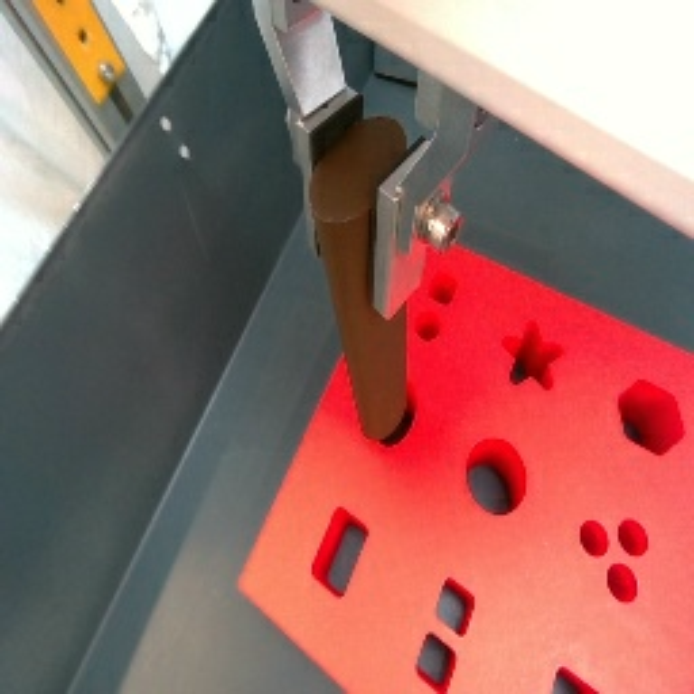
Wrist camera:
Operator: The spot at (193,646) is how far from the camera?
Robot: About 29.9 centimetres.
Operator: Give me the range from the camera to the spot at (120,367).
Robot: About 29.7 centimetres.
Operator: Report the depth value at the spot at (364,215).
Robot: About 11.8 centimetres.
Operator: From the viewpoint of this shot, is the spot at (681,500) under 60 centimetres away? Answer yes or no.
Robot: Yes.
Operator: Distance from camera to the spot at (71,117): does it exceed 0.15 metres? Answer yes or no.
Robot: Yes.
